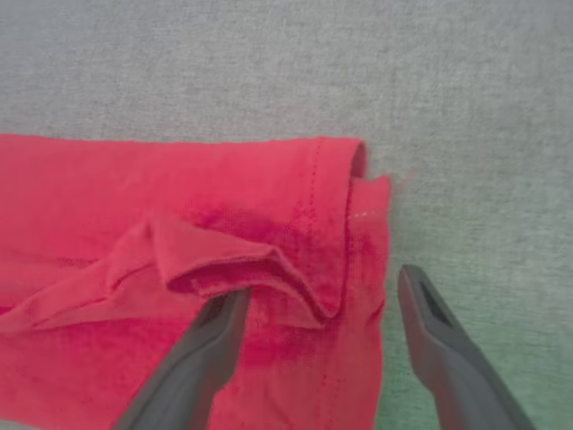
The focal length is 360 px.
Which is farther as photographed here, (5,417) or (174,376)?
(5,417)

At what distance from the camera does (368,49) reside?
15.1cm

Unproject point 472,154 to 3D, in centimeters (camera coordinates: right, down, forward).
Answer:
(6.8, -2.2, 12.8)

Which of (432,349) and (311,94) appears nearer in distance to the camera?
(432,349)

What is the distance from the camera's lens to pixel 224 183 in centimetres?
14.2

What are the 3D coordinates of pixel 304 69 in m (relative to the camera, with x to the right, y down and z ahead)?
(0.008, -0.063, 0.155)

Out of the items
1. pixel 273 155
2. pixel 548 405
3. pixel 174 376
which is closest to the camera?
pixel 174 376

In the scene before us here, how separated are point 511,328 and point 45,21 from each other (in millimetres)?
271

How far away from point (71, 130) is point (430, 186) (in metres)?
0.162

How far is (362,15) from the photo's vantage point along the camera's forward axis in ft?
0.516

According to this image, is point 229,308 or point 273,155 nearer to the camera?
point 229,308

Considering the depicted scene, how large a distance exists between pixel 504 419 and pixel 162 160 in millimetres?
143

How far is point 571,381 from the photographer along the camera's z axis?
0.338 ft

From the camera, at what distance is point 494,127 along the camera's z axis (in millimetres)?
129

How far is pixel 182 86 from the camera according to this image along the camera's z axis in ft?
0.551

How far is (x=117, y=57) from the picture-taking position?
184 millimetres

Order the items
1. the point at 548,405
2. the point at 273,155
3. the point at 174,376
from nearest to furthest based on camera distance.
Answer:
the point at 174,376 < the point at 548,405 < the point at 273,155

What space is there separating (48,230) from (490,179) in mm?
179

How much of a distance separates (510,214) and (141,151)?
147 mm

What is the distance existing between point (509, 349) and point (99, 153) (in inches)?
6.89

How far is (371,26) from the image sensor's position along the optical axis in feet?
0.507

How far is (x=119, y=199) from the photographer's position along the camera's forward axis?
0.506 ft

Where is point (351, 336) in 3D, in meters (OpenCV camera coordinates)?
(0.020, 0.038, 0.113)
